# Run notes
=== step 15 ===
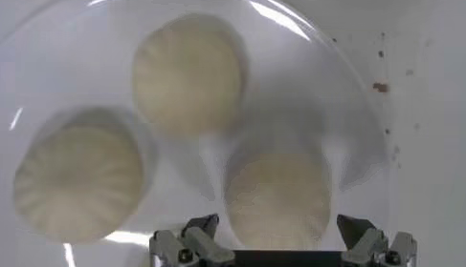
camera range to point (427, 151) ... 25.1 cm
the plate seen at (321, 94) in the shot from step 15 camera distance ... 24.6 cm
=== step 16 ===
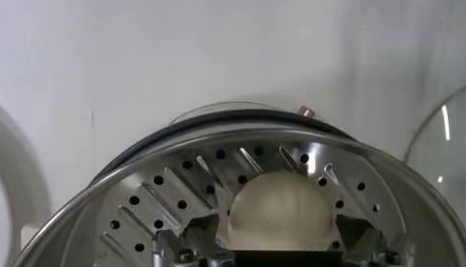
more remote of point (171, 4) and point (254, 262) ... point (171, 4)
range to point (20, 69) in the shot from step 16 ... 34.4 cm
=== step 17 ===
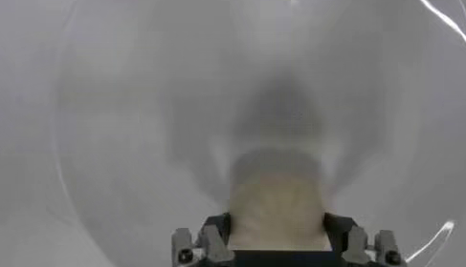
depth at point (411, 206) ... 24.1 cm
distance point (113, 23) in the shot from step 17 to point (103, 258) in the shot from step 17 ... 16.9 cm
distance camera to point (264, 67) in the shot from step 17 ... 23.8 cm
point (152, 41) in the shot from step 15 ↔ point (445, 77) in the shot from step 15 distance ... 24.4 cm
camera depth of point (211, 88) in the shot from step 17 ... 23.9 cm
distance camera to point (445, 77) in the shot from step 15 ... 25.6 cm
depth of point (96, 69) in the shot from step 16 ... 34.9 cm
